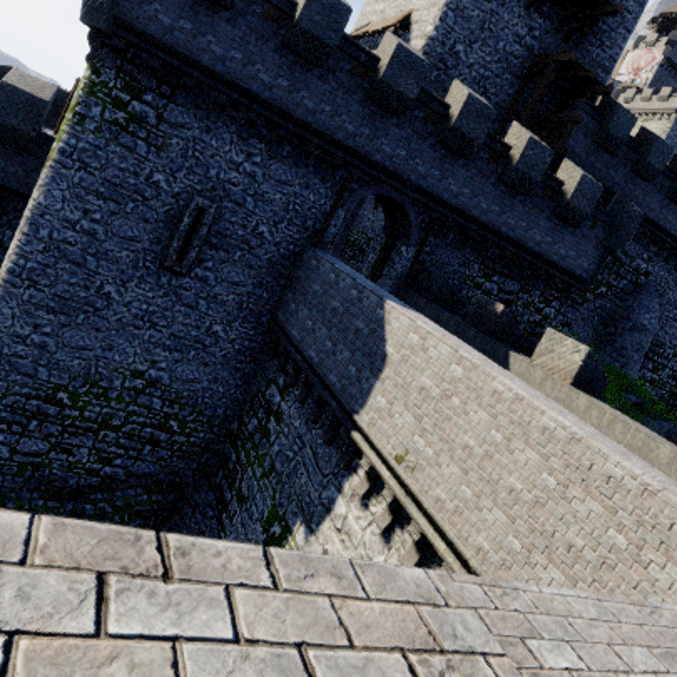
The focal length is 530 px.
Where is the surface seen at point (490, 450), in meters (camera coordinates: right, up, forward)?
(2.38, -1.70, 8.78)

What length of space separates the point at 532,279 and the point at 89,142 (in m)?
16.8

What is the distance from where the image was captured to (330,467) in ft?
43.4

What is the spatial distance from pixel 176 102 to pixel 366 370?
29.8ft

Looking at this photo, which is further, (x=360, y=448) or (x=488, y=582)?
(x=360, y=448)

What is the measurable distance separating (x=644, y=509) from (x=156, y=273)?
13.6 m

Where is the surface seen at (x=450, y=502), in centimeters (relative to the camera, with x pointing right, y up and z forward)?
(181, -260, 919)

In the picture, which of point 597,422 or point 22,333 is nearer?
point 597,422

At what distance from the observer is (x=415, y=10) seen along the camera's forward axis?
22.5 metres

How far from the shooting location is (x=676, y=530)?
251 inches

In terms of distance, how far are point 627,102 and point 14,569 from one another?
280 feet

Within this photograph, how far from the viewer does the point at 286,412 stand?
1588cm

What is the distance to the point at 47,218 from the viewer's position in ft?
46.6

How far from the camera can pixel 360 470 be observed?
12.2 metres

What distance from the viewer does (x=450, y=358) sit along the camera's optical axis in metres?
10.1

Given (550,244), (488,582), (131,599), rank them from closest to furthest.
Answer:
(131,599) → (488,582) → (550,244)

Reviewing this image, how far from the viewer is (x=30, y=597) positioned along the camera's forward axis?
1377mm

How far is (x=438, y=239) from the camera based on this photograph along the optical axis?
63.5 feet

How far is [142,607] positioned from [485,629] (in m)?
1.33

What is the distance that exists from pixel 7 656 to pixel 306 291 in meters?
14.9

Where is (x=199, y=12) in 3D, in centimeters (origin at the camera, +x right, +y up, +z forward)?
(-370, 868, 1314)

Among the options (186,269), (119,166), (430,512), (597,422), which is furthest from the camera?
(186,269)

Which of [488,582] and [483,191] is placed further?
[483,191]
